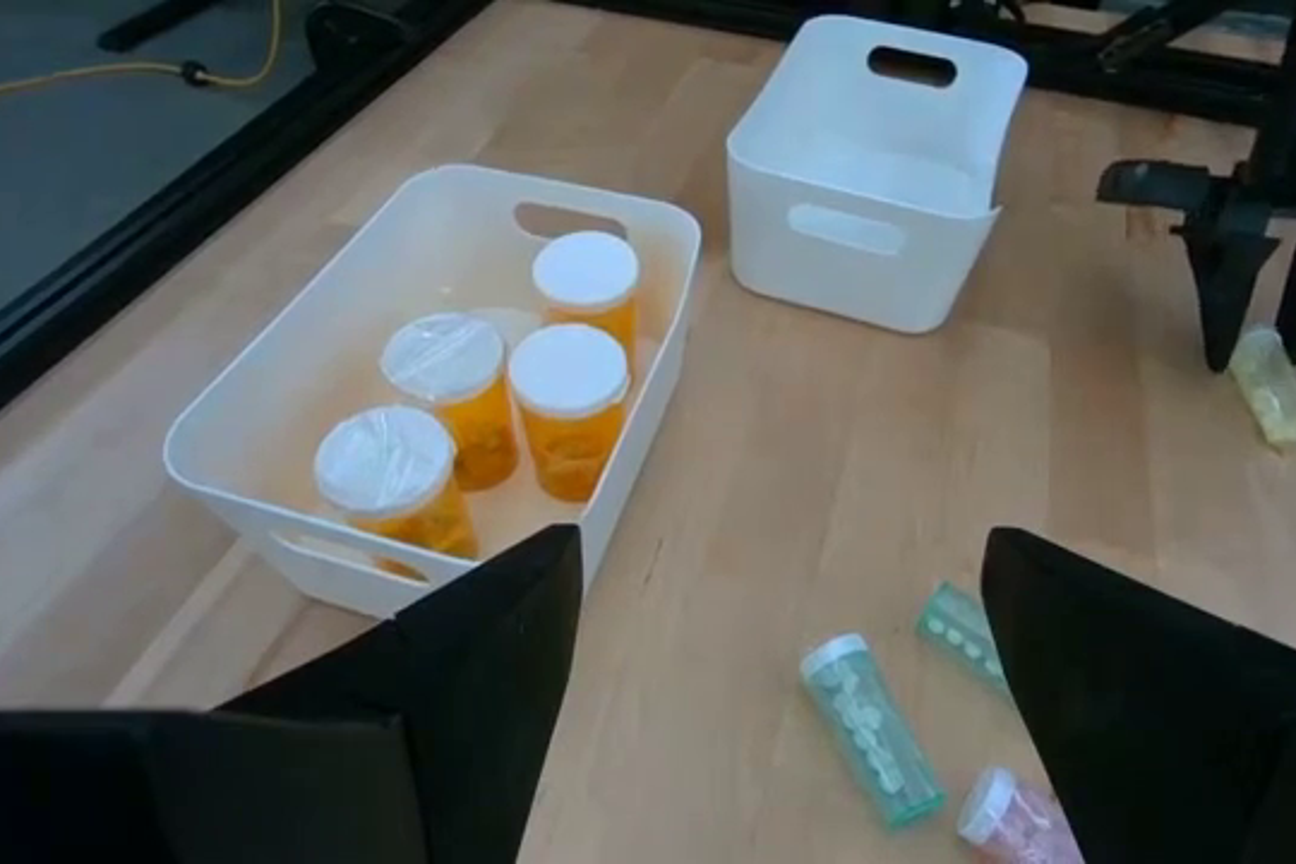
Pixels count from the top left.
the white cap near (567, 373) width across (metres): 0.044
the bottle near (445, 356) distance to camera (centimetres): 29.4
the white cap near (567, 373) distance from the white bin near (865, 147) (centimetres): 33.6
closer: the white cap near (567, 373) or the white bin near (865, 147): white cap
